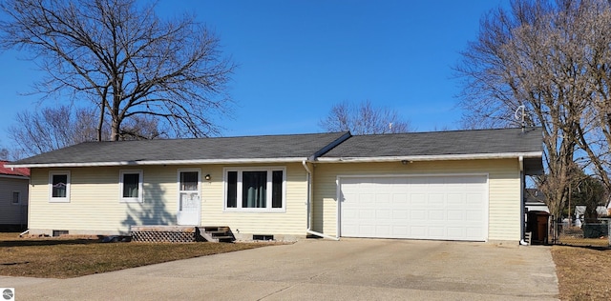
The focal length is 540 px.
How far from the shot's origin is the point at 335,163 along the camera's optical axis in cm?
1641

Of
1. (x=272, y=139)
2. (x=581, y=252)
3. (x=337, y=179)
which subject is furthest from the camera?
(x=272, y=139)

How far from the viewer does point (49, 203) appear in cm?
1978

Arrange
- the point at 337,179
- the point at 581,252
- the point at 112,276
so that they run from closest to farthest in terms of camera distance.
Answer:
the point at 112,276 < the point at 581,252 < the point at 337,179

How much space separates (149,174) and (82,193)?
288 centimetres

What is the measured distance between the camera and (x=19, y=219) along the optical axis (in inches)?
1049

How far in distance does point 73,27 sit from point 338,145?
60.9 feet

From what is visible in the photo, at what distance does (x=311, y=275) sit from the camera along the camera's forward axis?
9.02 meters

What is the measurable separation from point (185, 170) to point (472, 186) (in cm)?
914

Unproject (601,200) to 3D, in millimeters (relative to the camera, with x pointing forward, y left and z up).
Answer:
(50000, -27451, -4641)

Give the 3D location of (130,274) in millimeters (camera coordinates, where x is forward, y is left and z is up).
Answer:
(9273, 3009, -2140)

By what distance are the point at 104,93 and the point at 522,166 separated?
24301 mm

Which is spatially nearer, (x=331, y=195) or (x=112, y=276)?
(x=112, y=276)

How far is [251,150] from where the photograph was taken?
1759 cm

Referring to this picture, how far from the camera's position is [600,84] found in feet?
80.5

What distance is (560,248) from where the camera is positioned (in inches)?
547

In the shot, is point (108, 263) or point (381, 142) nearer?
point (108, 263)

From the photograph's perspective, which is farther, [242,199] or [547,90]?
[547,90]

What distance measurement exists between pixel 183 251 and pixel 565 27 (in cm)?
2127

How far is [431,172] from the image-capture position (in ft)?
50.5

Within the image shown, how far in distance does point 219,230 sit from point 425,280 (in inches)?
388

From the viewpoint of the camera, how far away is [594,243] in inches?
1059

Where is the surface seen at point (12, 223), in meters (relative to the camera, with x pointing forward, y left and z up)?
(26.27, 14.23, -3.55)
